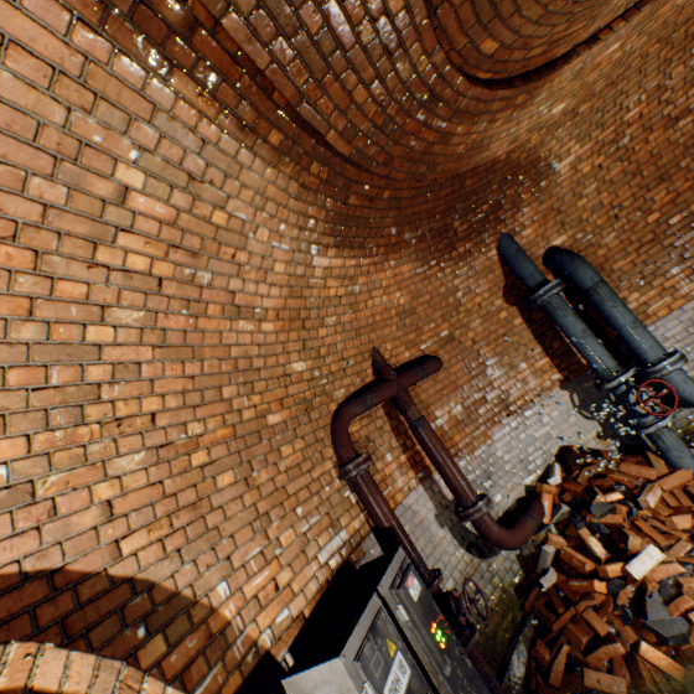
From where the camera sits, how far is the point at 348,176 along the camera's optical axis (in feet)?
10.3

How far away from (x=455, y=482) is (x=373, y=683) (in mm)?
2395

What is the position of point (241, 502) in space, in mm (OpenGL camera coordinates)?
(-706, -1030, -2565)

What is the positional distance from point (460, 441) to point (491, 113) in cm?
348

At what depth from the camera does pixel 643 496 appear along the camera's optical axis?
4246 millimetres

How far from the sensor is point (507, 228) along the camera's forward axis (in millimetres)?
5204

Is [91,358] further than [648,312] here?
No

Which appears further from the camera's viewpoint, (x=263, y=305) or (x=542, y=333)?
(x=542, y=333)

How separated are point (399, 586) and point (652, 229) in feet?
18.3

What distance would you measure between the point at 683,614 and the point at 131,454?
4359 mm

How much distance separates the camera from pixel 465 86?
113 inches

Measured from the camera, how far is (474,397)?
5.29 metres

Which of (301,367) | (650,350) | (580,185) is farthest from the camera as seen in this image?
(580,185)

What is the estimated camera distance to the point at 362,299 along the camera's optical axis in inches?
167

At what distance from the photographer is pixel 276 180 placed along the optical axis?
258cm

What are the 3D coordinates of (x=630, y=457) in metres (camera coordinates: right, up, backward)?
(3.34, -1.32, -4.86)

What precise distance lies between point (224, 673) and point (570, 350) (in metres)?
5.43

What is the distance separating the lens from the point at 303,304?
345 centimetres

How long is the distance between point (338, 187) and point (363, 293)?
1298 mm

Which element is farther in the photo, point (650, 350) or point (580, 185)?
point (580, 185)

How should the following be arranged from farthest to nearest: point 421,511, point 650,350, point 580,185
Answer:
point 580,185, point 650,350, point 421,511

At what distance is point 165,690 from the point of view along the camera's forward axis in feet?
4.73

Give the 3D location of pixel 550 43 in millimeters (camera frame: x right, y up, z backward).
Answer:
(1537, 2296, -3150)
